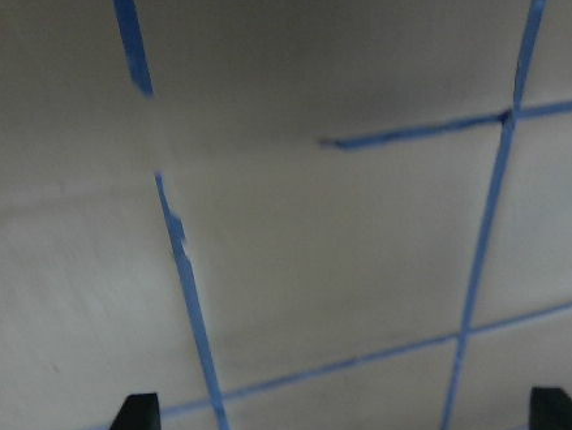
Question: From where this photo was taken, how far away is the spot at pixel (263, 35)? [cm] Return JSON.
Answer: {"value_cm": 32.2}

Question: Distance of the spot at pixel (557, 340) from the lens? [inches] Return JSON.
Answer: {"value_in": 22.5}

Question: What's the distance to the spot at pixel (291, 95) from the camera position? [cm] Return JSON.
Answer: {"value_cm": 34.0}

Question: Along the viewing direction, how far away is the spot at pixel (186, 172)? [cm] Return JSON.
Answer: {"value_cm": 34.6}

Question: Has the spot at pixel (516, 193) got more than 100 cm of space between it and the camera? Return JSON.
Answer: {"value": false}

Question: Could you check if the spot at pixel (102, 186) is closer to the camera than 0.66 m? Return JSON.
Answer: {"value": true}

